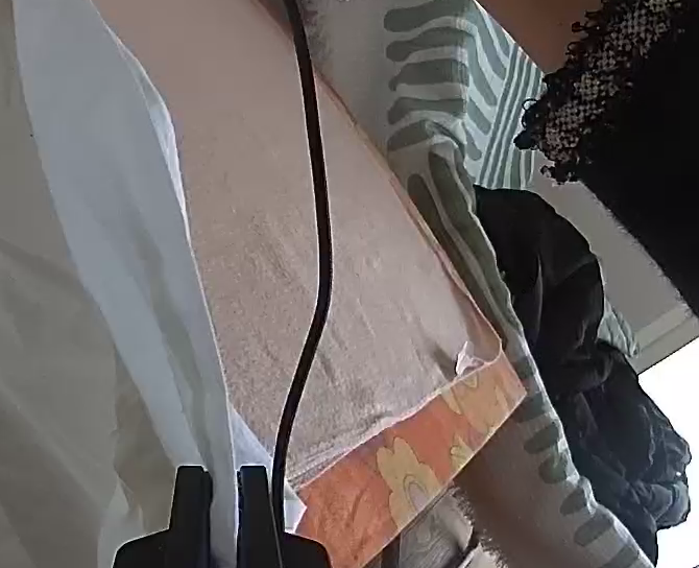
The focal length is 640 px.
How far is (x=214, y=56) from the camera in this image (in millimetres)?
455

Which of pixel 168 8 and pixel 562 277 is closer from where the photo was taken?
pixel 168 8

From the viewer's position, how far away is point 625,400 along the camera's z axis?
844 millimetres

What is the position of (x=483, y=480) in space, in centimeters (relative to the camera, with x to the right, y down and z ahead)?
(14.6, 20.3, 64.1)

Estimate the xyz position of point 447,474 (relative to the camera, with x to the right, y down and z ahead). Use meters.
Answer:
(0.061, 0.112, 0.367)

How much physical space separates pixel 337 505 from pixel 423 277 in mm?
292

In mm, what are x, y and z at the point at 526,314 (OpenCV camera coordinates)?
(206, 34, 719)

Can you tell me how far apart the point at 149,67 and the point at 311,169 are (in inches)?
5.99

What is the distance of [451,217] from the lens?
0.715 m

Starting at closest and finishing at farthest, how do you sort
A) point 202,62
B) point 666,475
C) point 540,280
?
point 202,62 → point 540,280 → point 666,475

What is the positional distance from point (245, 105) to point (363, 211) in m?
0.125

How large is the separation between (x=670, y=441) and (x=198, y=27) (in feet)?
2.922

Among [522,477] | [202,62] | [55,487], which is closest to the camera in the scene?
[55,487]

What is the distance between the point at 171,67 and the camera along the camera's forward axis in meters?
0.385

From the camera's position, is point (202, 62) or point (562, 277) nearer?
point (202, 62)

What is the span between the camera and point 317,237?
40.1 centimetres

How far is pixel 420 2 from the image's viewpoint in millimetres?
738

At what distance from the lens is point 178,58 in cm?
40.2

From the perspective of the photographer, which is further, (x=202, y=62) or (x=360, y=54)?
(x=360, y=54)

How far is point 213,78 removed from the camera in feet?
1.406

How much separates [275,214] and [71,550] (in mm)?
271

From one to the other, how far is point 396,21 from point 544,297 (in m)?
0.378

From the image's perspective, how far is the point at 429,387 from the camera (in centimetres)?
40.9
